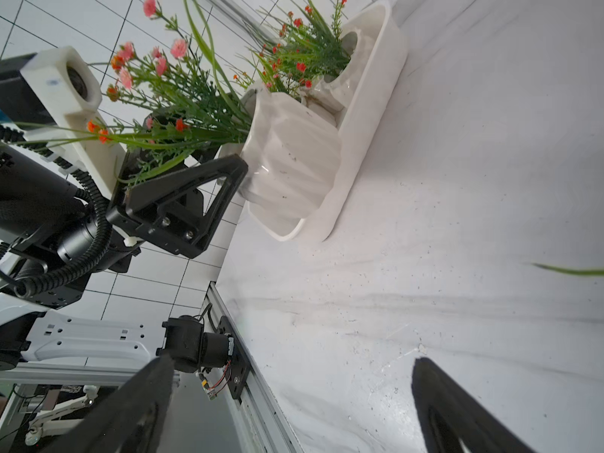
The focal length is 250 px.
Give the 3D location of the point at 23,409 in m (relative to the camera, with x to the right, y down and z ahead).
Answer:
(-0.845, 0.517, 0.728)

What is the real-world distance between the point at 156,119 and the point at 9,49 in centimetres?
68.5

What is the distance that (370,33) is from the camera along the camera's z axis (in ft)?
1.239

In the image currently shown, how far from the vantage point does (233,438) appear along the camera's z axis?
451 millimetres

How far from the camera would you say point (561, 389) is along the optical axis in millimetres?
172

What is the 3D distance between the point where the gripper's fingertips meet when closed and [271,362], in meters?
0.375

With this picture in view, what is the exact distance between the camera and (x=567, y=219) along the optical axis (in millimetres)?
195

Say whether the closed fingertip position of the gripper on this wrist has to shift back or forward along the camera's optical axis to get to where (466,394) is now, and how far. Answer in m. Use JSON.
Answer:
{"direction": "back", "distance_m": 0.018}

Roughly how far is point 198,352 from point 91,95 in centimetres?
45.8

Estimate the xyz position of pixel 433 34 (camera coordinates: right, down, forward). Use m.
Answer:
(0.181, -0.248, 0.359)

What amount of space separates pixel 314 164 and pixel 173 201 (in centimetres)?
11.1

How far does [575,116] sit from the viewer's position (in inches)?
8.25

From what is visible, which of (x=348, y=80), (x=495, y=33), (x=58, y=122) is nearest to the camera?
(x=58, y=122)

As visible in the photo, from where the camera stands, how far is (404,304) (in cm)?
27.4

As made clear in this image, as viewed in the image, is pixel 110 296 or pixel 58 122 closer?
pixel 58 122

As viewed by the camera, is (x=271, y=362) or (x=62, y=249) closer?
(x=62, y=249)

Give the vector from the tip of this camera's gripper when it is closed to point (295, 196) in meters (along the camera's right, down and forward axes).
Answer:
(-0.003, -0.074, 0.119)

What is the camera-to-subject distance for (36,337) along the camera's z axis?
371 mm

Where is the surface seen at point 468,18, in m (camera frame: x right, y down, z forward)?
(0.203, -0.237, 0.319)

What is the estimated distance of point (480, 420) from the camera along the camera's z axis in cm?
6.7

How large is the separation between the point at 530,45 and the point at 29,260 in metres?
0.521

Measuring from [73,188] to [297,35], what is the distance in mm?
326

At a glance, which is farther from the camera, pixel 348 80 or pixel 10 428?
pixel 10 428

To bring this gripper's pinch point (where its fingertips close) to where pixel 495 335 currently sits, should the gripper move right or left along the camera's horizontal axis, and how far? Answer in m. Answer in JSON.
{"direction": "right", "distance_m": 0.156}

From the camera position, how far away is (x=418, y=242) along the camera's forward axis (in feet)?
0.928

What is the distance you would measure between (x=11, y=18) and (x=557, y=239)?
3.176 ft

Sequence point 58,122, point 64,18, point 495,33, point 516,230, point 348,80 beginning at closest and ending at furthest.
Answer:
point 58,122 < point 516,230 < point 495,33 < point 348,80 < point 64,18
